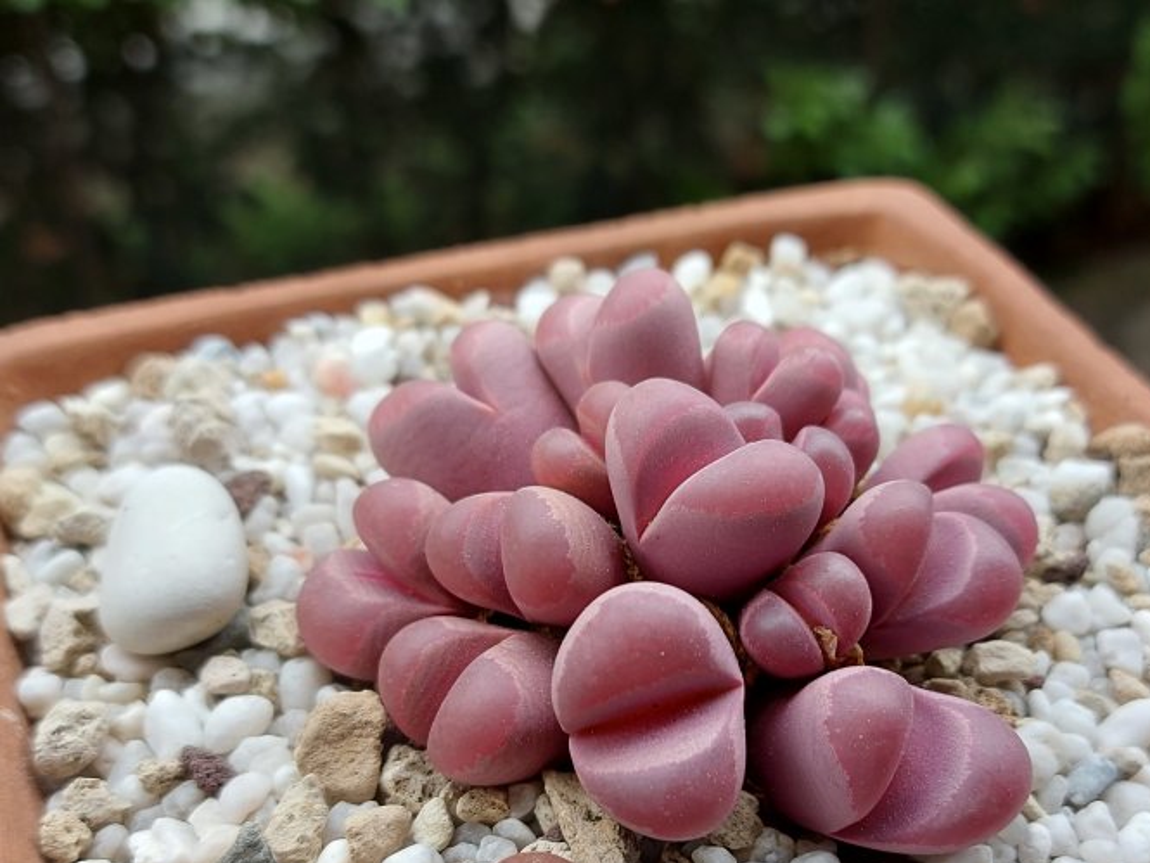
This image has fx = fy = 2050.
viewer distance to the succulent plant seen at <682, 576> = 0.22 m.
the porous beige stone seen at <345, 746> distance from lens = 0.23 m.
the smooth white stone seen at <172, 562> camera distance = 0.24 m.
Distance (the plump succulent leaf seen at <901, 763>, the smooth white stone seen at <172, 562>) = 0.09 m.
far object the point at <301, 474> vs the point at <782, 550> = The point at <301, 474>.
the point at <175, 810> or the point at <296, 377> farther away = The point at <296, 377>.
